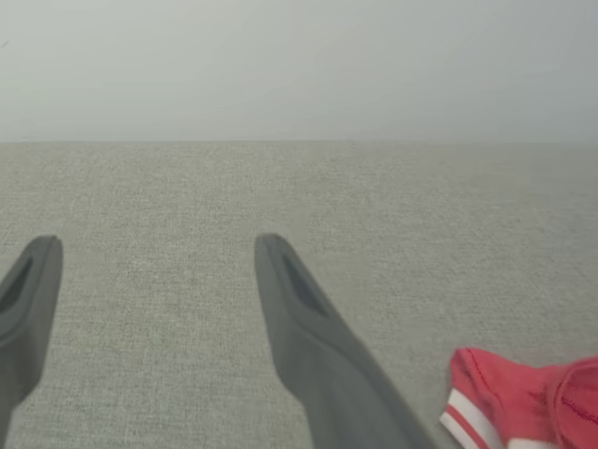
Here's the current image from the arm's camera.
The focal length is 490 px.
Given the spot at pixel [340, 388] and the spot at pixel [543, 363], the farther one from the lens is the spot at pixel [543, 363].
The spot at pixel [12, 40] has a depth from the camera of 54.6 centimetres.
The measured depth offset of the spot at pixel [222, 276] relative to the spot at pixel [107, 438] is 8.5 centimetres.
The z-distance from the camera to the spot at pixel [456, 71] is 63.5 centimetres.
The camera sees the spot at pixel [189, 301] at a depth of 25.4 centimetres.
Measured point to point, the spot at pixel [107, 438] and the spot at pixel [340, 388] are 15.5 centimetres apart.
